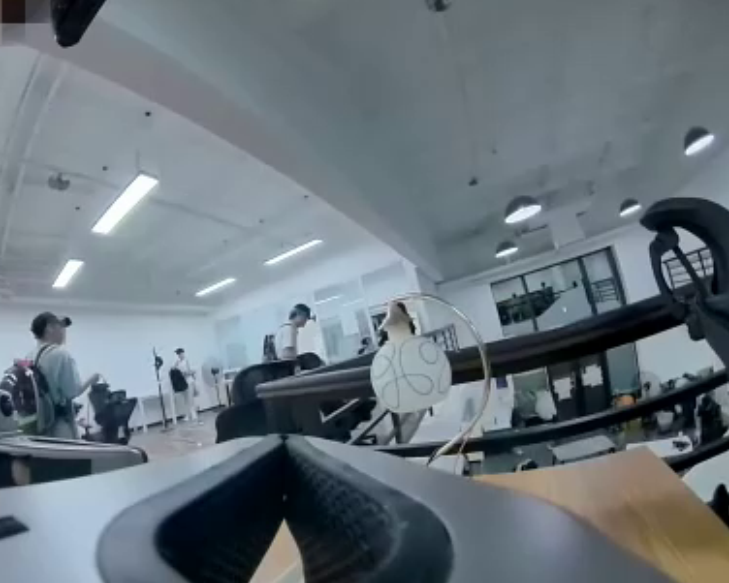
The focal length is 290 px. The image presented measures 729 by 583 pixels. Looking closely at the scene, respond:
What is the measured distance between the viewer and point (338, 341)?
510.6 centimetres

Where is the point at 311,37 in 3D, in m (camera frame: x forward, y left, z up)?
(1.839, 0.309, 1.991)

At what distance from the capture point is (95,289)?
4.04 metres

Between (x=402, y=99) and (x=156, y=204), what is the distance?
3399 millimetres

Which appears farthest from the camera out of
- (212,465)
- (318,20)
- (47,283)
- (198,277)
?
(198,277)

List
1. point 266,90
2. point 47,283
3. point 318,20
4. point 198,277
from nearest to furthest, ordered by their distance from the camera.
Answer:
point 266,90 < point 318,20 < point 47,283 < point 198,277

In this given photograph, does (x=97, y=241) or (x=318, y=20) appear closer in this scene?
(x=318, y=20)

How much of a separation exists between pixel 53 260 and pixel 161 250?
6.665 feet

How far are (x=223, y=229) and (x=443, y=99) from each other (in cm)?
379.5

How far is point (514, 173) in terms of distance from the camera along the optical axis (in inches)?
174.83

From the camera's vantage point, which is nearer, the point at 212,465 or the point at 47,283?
the point at 212,465

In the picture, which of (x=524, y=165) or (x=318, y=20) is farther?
(x=524, y=165)

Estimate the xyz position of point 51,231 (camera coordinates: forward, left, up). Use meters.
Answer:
(2.672, 4.472, 0.924)

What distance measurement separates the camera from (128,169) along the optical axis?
2.54 m

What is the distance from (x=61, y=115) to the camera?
59.65 inches

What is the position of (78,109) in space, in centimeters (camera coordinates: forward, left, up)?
(158.5, 249.8, 174.2)

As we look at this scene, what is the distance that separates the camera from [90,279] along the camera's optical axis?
4002 mm

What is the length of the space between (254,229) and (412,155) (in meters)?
2.92

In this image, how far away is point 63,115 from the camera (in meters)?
1.53

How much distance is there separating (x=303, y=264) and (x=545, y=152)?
4.58 metres

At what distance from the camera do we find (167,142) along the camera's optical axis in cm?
248.8

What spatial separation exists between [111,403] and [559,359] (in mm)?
4154

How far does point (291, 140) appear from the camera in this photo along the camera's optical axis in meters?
1.41
